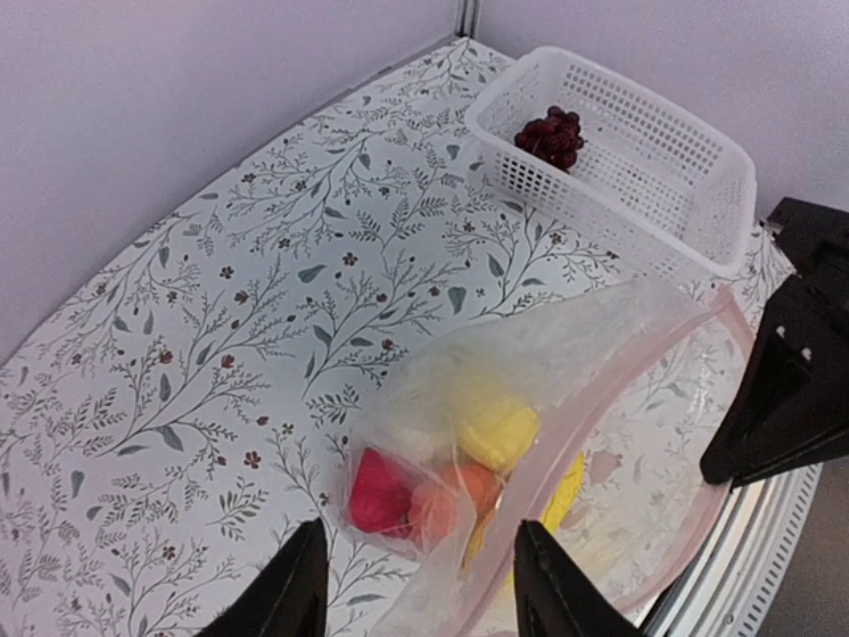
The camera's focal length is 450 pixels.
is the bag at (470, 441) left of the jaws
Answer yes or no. no
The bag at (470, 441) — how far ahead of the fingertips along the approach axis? Estimated 7.2 inches.
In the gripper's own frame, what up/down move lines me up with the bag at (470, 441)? Move the gripper 5.2 inches down.
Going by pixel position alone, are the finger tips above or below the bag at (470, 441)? The finger tips appear below the bag at (470, 441) in the photo.
